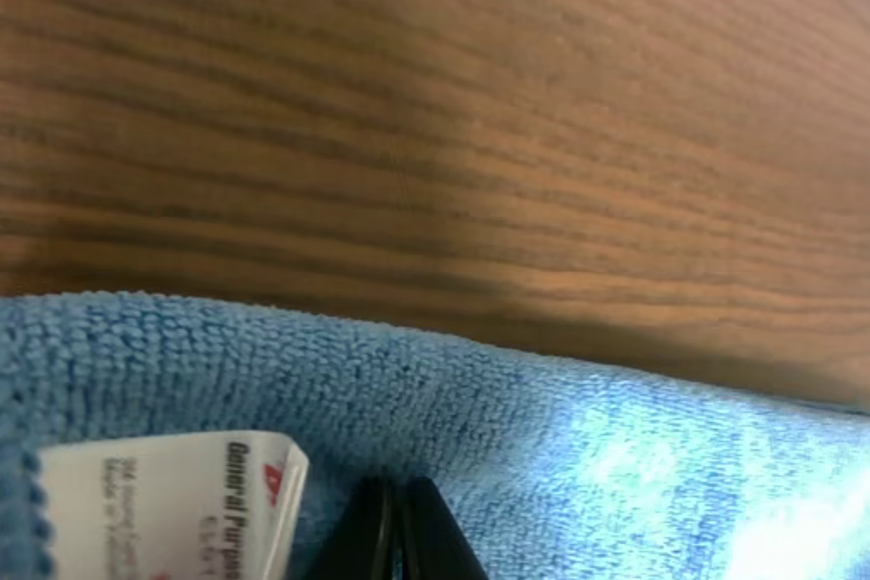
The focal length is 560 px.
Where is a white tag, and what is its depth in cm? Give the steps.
Location: (172, 505)
Edges: (52, 524), (294, 524)
Size in the image = 294 - 52 = 242 px
Real size ≈ 3.2 cm
Depth = focal length · real size / size in the image = 560 · 3.2 / 242 = 7.4 cm
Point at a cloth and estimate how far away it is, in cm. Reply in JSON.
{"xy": [654, 494], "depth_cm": 12.4}
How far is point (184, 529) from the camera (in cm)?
7.6
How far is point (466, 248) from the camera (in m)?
0.11
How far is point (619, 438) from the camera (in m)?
0.12
